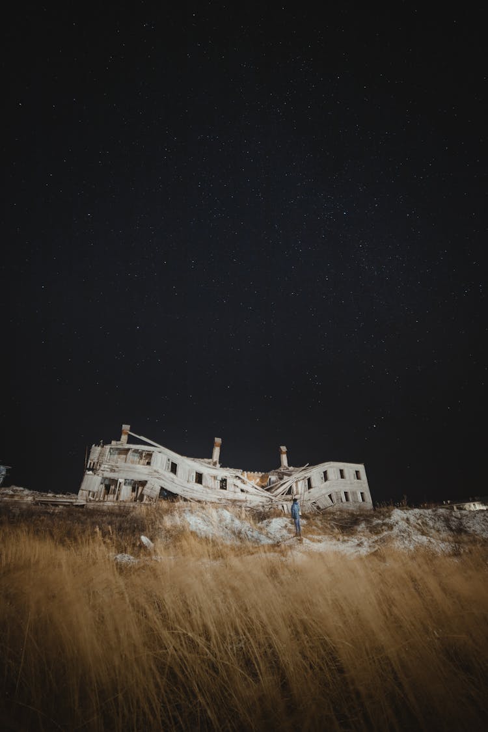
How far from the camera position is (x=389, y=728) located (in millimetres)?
1658

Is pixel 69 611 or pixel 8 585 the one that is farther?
pixel 8 585

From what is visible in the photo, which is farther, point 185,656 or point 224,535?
point 224,535

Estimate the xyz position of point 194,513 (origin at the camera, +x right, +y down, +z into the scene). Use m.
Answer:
(-2.61, 7.71, 14.66)

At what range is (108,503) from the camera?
16188 mm

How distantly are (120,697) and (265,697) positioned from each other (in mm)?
960

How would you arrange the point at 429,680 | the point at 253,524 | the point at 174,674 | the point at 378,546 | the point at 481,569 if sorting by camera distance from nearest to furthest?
1. the point at 429,680
2. the point at 174,674
3. the point at 481,569
4. the point at 378,546
5. the point at 253,524

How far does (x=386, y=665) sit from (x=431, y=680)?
0.35 metres

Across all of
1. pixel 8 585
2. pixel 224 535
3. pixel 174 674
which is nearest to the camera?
pixel 174 674

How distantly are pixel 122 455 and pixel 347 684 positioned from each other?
20.9 meters

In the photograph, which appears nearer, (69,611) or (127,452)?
(69,611)

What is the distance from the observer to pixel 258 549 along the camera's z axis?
32.0 feet

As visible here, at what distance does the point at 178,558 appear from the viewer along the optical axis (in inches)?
268

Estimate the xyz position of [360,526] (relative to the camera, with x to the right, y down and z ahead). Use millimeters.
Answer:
(6499, 8943, 15570)

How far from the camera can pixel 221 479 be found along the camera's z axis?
2397 cm

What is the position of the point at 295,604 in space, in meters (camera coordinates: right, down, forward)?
(0.62, 2.89, 3.38)

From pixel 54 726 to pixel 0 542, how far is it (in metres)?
7.17

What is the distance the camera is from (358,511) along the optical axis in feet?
78.8

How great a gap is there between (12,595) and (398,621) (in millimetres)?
4539

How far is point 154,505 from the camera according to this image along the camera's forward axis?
1616 cm

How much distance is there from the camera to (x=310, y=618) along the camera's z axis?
297cm

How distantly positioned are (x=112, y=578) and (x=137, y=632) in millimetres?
2215

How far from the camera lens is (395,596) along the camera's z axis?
11.5 ft
